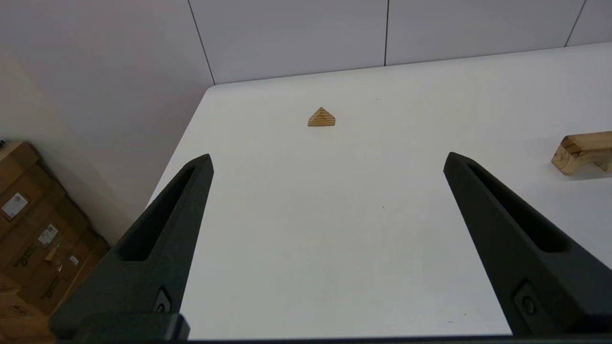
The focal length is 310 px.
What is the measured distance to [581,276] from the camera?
6.6 centimetres

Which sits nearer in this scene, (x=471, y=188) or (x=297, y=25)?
(x=471, y=188)

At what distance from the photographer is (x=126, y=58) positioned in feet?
2.252

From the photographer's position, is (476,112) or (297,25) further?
(297,25)

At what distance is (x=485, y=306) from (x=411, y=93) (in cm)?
42.2

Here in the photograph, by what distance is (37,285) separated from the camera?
0.937 m

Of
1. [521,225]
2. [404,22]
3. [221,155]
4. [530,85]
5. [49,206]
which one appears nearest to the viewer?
[521,225]

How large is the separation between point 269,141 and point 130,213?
2.533 feet

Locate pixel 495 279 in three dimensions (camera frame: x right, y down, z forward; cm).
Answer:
(5.4, 3.0, 8.9)

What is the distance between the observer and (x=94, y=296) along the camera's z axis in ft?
0.209

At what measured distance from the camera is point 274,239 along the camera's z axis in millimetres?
367

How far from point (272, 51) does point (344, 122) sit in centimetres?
27.4

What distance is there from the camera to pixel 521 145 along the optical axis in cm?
45.1

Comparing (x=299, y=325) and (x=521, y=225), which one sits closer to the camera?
(x=521, y=225)

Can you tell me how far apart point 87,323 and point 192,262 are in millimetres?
316

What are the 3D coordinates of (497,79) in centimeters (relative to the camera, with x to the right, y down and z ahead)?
(37.0, -19.2, 60.6)

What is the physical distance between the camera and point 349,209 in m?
0.390

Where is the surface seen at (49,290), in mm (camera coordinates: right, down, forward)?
(-840, 370, 984)

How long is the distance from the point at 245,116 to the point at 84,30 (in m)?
0.405

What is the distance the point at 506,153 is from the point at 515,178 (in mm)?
54

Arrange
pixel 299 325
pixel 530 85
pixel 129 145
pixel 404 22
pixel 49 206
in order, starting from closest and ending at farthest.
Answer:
pixel 299 325 → pixel 530 85 → pixel 404 22 → pixel 129 145 → pixel 49 206

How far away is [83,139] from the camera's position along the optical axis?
0.829m

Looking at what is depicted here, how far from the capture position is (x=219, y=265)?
34.7 cm
